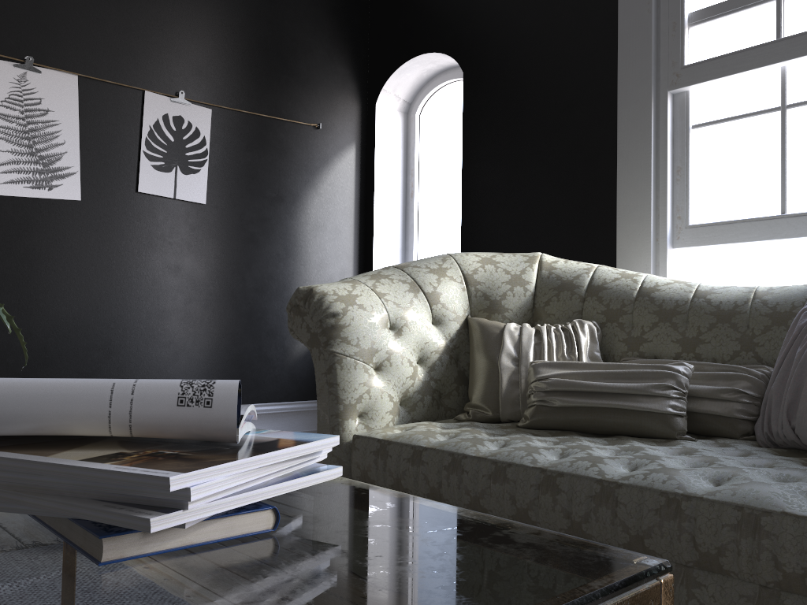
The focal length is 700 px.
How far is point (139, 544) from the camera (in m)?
0.666
